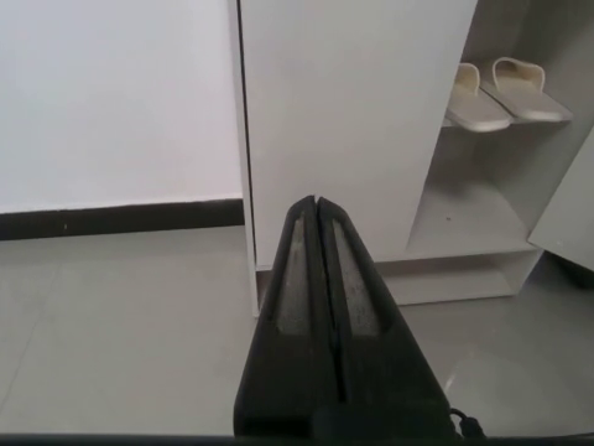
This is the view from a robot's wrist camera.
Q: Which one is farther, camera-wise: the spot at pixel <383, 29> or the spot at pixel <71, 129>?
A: Measured from the camera, the farther of the spot at pixel <383, 29> and the spot at pixel <71, 129> is the spot at pixel <71, 129>.
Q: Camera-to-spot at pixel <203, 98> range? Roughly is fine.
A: The range from the camera to the spot at pixel <203, 98> is 78 cm.
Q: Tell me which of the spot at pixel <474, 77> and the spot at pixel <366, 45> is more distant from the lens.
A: Comparing the spot at pixel <366, 45> and the spot at pixel <474, 77>, the more distant object is the spot at pixel <474, 77>.
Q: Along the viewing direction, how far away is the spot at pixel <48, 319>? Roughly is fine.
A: From where the picture was taken, the spot at pixel <48, 319> is about 78 cm away.
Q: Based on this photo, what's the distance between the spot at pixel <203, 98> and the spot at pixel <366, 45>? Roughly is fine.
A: The 3D distance between the spot at pixel <203, 98> and the spot at pixel <366, 45> comes to 41 cm.
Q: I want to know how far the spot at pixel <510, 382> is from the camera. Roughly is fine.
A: The camera depth at the spot at pixel <510, 382> is 74 cm.
